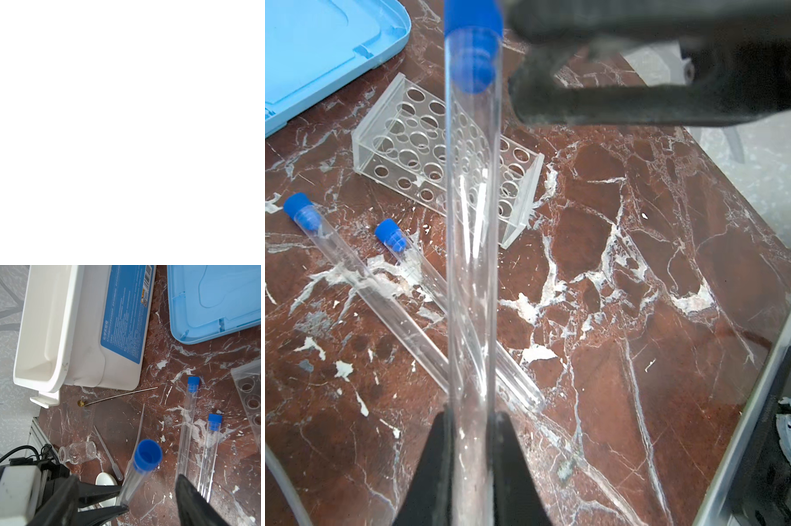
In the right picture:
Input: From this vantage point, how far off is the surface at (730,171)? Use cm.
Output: 53.6 cm.
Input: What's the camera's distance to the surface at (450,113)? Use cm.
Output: 7.3 cm.
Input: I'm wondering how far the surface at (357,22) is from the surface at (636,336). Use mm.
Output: 373 mm.
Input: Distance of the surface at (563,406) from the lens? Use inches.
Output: 8.6 in.
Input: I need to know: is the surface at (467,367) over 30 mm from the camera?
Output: Yes.
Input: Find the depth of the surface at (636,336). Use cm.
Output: 27.8 cm.
